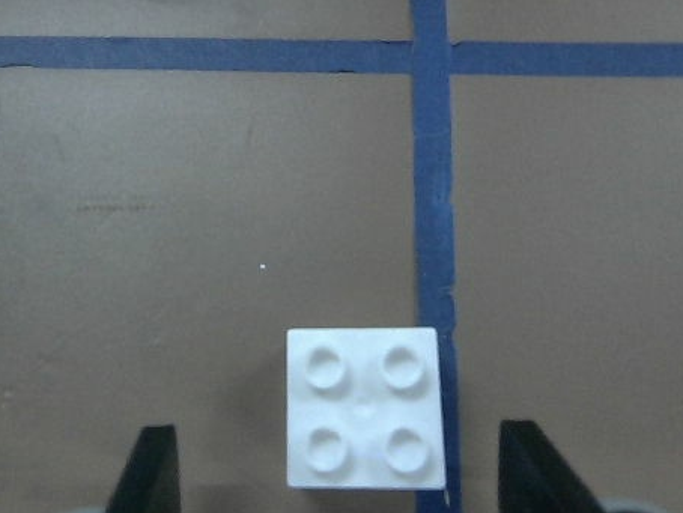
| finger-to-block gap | 2.5 cm. |
